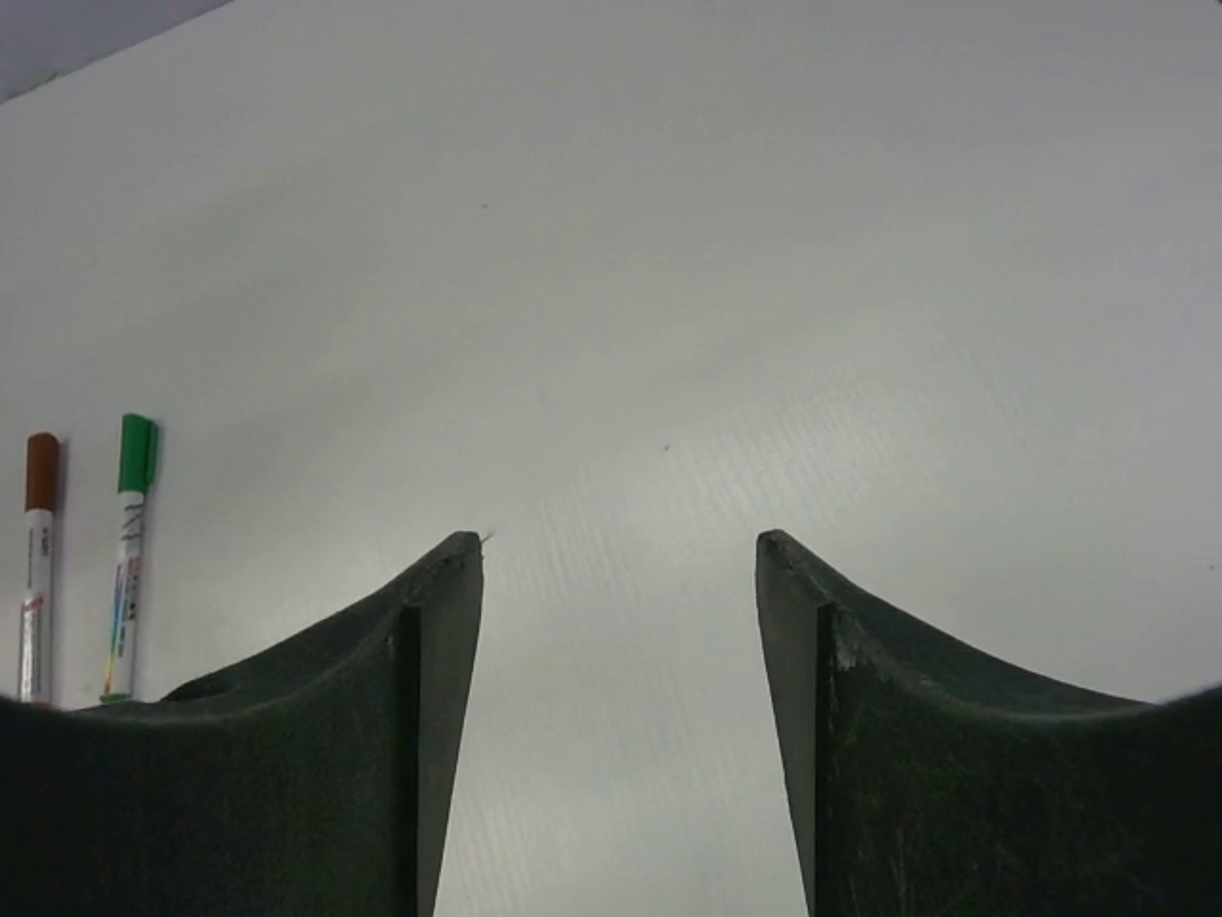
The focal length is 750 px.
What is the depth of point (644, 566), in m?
0.287
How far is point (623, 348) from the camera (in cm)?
32.4
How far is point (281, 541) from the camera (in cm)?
32.5
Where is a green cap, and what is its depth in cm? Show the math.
Pixel: (138, 453)
Edges: (136, 489), (141, 416)
Apparent size = sqrt((141 - 136)^2 + (489 - 416)^2) = 73 px
Physical size ≈ 3.6 cm
Distance from the camera = focal length * physical size / apparent size = 750 * 3.6 / 73 = 37.0 cm
